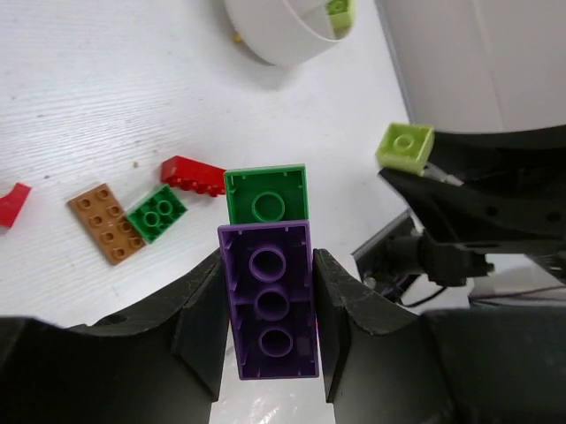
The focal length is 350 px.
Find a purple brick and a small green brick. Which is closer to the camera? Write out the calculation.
Purple brick: pixel (268, 256), depth ≈ 13.2 cm
Small green brick: pixel (405, 146), depth ≈ 25.3 cm
Compare the depths: 13.2 < 25.3
Answer: purple brick
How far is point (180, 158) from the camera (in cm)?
31.4
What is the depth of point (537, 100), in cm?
62.0
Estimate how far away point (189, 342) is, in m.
0.08
